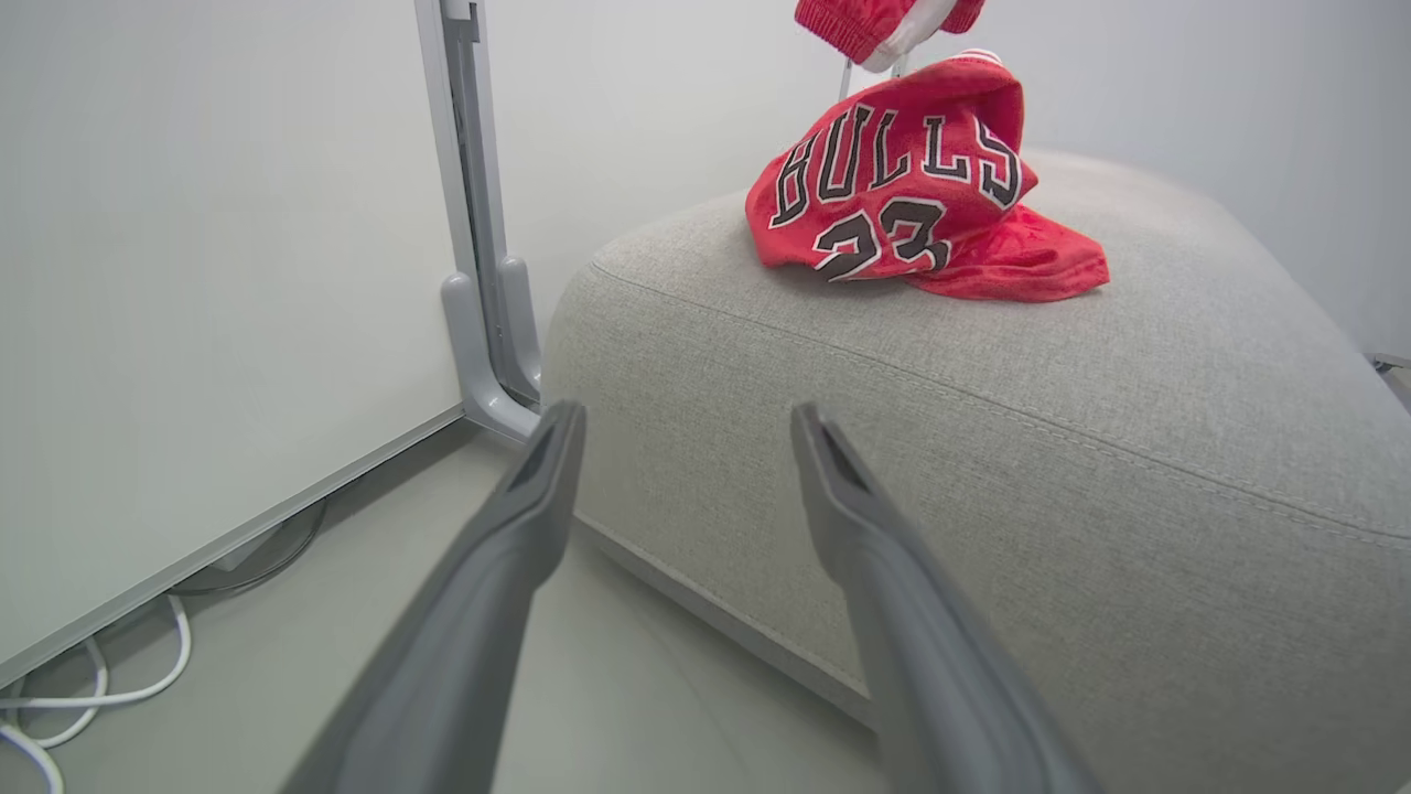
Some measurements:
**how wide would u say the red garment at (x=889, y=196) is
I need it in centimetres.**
about 14.5 centimeters

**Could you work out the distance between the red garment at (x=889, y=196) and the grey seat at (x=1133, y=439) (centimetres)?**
about 17.0 centimeters

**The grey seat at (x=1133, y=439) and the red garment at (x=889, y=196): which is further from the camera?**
the red garment

